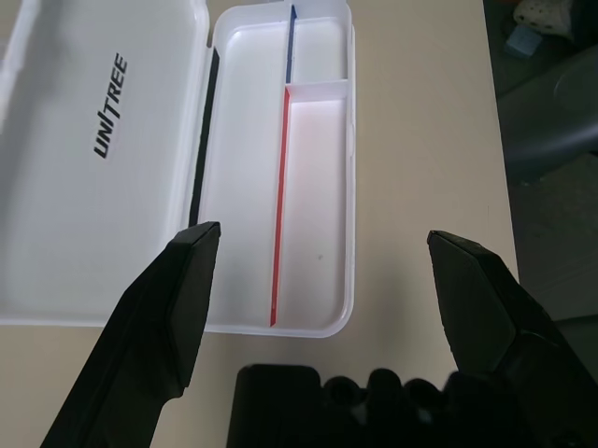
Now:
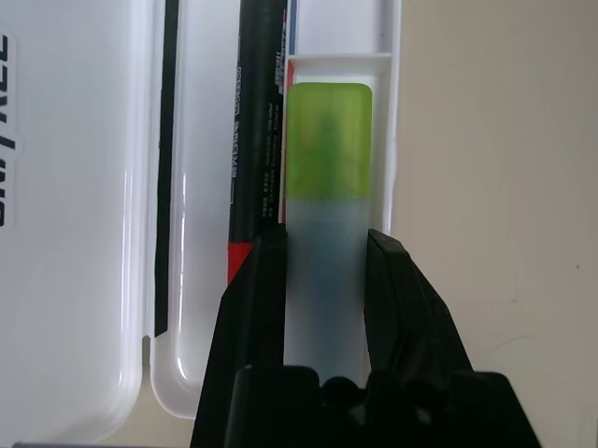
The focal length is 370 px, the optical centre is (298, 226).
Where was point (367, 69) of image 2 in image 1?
[335, 89]
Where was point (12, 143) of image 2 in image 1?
[118, 115]
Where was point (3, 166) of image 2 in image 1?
[111, 125]
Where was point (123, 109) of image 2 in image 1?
[179, 116]
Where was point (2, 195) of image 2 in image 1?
[108, 141]
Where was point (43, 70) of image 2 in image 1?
[139, 82]
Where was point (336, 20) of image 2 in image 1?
[315, 65]
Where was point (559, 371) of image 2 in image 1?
hidden
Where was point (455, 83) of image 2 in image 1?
[392, 94]
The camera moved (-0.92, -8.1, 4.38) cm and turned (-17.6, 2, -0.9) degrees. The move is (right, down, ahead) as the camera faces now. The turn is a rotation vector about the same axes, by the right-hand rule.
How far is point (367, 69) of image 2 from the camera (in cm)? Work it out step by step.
In image 1: (335, 89)
Lens distortion: small
Corrected for the turn = (335, 89) rotated by (17.6, -2, 0.9) degrees = (331, -61)
Disparity in y = -61 - 69 = -130 px
Pixels from centre = -61 - 226 = -287 px
Depth = (focal length * move down - pixels from centre * move ahead) / disparity = (370 * (-8.1) - (-287) * 4.38) / (-130) = (-2997 - (-1257.06)) / (-130) = -1739.94 / (-130) = 13.4 cm
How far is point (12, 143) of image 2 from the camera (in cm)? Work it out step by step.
In image 1: (118, 115)
Lens distortion: small
Corrected for the turn = (118, 115) rotated by (17.6, -2, 0.9) degrees = (74, -34)
Disparity in y = -34 - 143 = -177 px
Pixels from centre = -34 - 226 = -260 px
Depth = (focal length * move down - pixels from centre * move ahead) / disparity = (370 * (-8.1) - (-260) * 4.38) / (-177) = (-2997 - (-1138.8)) / (-177) = -1858.2 / (-177) = 10.5 cm
